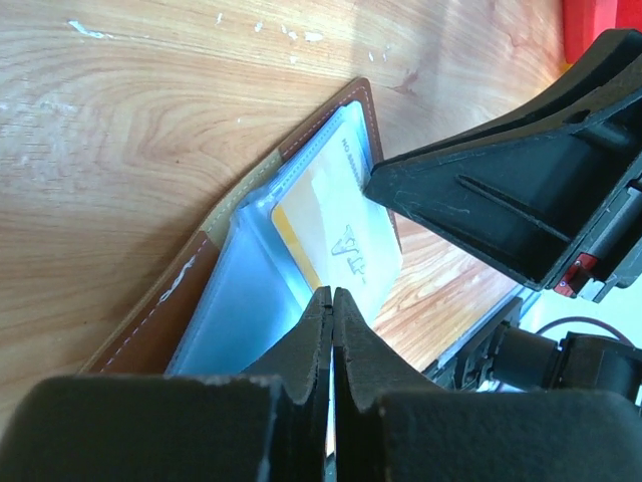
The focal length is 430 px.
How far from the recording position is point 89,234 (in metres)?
0.109

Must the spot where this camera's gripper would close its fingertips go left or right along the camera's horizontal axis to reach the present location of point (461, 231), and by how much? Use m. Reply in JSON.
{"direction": "right", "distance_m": 0.054}

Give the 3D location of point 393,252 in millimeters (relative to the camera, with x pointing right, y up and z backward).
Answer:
(37, -6, -220)

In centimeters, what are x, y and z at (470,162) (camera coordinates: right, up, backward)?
(5.8, 3.0, -16.5)

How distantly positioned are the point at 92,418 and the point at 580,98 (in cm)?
19.9

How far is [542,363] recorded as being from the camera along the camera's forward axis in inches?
16.63

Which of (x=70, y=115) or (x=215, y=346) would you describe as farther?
(x=215, y=346)

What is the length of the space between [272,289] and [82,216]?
6.4 centimetres

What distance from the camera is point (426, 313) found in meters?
0.312

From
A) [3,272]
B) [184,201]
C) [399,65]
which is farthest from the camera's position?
[399,65]

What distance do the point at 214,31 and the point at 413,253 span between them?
18.2cm

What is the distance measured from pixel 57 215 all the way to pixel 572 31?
1.521 feet

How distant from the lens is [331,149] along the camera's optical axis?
0.522 ft

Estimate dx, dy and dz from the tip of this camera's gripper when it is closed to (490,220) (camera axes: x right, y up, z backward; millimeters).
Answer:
(65, 27, -24)

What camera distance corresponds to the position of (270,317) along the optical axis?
15.4 centimetres

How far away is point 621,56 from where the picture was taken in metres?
0.165

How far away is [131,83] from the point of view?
108 millimetres

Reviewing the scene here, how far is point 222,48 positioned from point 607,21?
39.4 cm

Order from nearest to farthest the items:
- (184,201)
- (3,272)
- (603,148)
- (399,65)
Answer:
(3,272), (184,201), (603,148), (399,65)

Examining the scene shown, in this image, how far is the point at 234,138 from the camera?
5.41 inches

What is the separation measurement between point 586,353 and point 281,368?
1.368ft

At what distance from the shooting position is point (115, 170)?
0.111 m

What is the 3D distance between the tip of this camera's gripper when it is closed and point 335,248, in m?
0.031

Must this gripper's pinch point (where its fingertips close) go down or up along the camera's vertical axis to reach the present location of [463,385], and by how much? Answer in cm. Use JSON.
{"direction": "down", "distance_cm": 11.9}

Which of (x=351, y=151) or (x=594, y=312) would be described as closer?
(x=351, y=151)

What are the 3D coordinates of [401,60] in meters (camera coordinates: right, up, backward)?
(0.038, 0.084, -0.202)

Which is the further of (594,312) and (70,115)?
(594,312)
